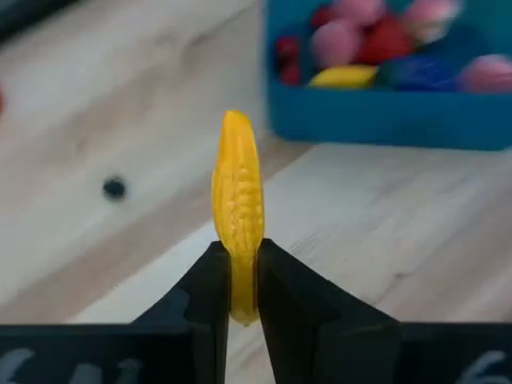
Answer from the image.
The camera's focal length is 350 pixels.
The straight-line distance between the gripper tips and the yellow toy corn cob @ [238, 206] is 2 centimetres.
